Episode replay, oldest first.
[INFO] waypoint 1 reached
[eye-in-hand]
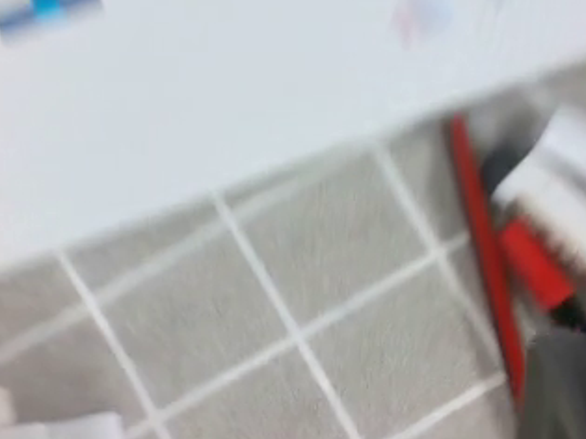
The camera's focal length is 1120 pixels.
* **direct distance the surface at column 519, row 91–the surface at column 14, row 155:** 5.8 in
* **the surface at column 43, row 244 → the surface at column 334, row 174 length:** 3.4 in
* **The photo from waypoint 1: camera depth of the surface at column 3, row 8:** 12.8 in
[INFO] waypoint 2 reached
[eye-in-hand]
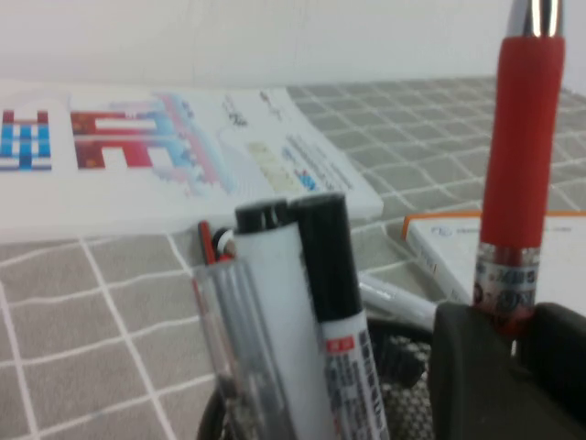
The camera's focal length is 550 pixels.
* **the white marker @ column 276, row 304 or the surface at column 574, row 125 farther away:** the surface at column 574, row 125
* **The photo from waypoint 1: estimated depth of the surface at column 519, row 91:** 12.9 in
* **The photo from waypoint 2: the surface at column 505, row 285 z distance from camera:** 4.2 in
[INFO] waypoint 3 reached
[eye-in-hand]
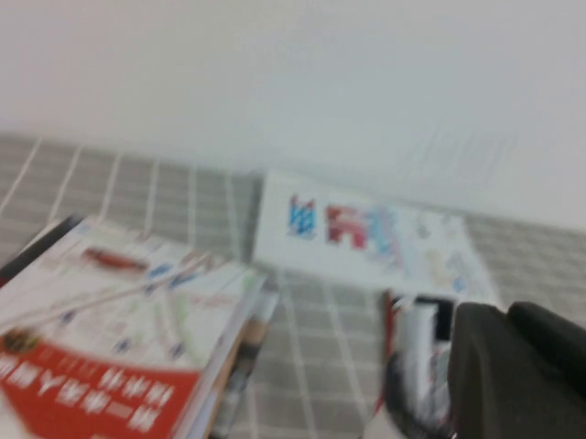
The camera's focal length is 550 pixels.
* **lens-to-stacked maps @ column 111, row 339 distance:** 16.4 in
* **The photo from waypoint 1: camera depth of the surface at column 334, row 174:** 13.0 in
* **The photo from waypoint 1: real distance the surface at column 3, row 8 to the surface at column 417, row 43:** 4.8 in
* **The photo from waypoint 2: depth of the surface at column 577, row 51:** 30.6 in
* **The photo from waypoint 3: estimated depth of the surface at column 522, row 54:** 28.5 in
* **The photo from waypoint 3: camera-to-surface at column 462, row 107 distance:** 29.8 in
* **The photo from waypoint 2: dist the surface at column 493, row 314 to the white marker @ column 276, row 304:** 1.7 in
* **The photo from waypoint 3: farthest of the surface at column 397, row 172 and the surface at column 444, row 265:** the surface at column 397, row 172
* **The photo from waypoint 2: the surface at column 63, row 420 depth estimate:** 8.9 in
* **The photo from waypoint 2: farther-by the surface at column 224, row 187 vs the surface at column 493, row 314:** 10.8 in
